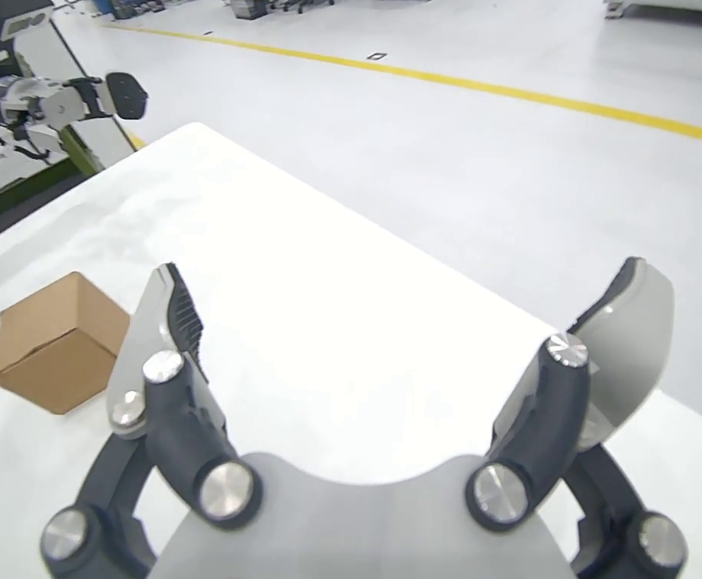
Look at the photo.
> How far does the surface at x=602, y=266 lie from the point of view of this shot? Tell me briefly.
About 995 millimetres.
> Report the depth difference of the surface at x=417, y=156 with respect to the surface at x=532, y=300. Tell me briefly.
That's about 524 millimetres.
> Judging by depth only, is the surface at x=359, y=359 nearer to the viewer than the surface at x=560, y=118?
yes
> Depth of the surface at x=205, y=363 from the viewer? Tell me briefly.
368 millimetres from the camera.
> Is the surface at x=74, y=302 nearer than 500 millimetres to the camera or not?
yes
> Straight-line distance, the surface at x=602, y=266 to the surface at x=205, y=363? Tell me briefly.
Around 1087 millimetres, point to point.
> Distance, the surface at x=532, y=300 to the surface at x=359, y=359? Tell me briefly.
About 833 millimetres, straight-line.
